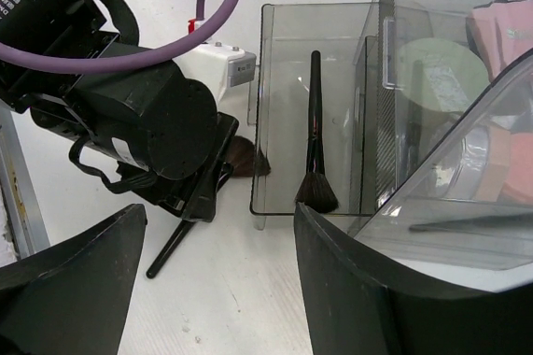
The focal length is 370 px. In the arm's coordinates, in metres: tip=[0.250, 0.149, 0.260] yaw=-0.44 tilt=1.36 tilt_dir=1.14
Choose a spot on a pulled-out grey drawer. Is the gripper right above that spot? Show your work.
Pulled-out grey drawer: at (273, 85)
Where the gripper would land: (239, 300)
Gap right in the image ≈ 0.043 m
Gap up in the image ≈ 0.263 m
Image right, in the arm's axes = (cos(yaw), sin(yaw)) = (cos(-0.44), sin(-0.44)) = (0.905, -0.426)
Image up, in the arm's axes = (-sin(yaw), cos(yaw)) = (0.426, 0.905)
Move = gap right × image right + gap up × image up = 0.043 × (0.905, -0.426) + 0.263 × (0.426, 0.905) = (0.151, 0.220) m
Goal = tip + move = (0.250, 0.149) + (0.151, 0.220) = (0.401, 0.369) m
Length of the move = √(0.151² + 0.220²) = 0.267 m
Lined up (within 0.02 m)? 0.267 ≥ 0.02, so no
